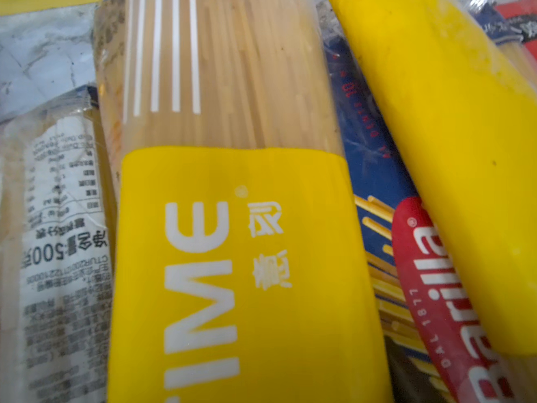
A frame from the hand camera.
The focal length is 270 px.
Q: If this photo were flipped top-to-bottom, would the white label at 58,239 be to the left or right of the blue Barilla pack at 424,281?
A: left
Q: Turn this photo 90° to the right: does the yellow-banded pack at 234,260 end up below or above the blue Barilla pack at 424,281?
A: above
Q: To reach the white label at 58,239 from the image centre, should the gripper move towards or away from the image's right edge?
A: away from
